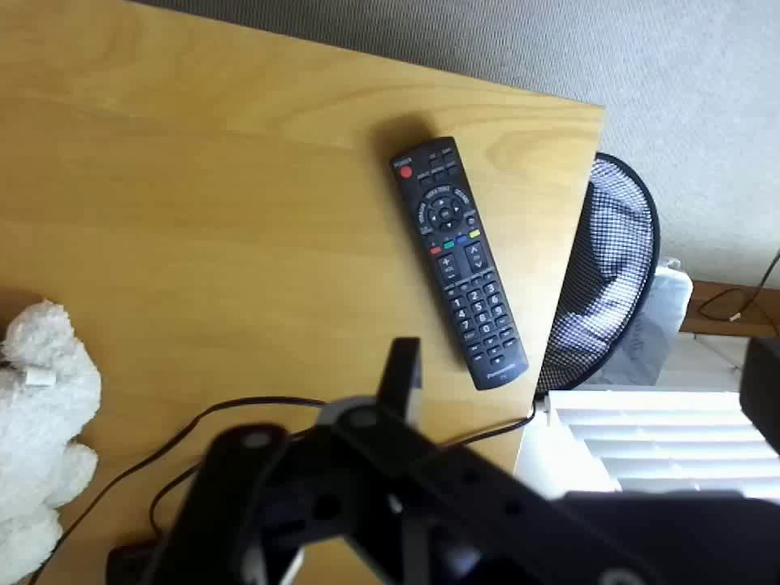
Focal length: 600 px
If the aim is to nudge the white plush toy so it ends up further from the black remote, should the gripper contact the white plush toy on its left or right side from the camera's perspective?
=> right
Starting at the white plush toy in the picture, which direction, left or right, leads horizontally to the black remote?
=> right
